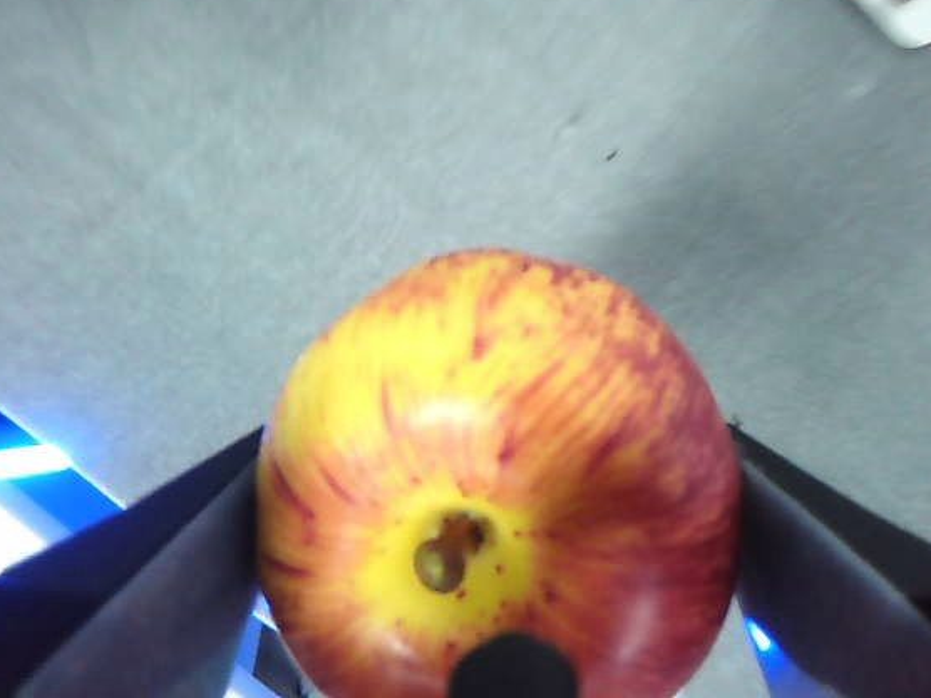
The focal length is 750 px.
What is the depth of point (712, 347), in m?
0.360
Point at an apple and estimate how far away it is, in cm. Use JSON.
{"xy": [498, 451], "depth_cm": 8.9}
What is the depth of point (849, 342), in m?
0.371
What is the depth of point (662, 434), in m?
0.093
